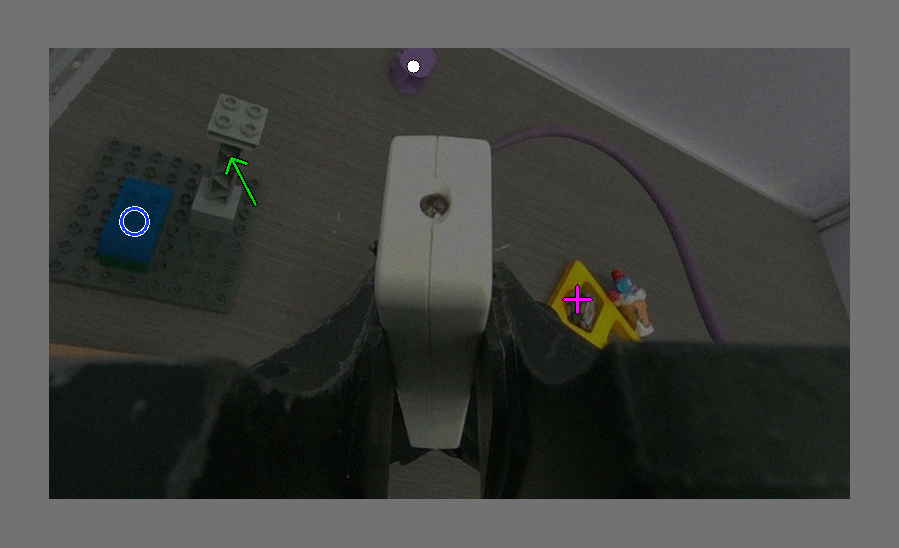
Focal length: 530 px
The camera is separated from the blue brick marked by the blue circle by 14.6 in.
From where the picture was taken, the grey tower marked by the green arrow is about 14.8 in away.
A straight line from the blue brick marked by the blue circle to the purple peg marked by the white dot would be 14.0 in long.
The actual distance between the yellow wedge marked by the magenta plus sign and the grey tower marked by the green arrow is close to 14.7 in.
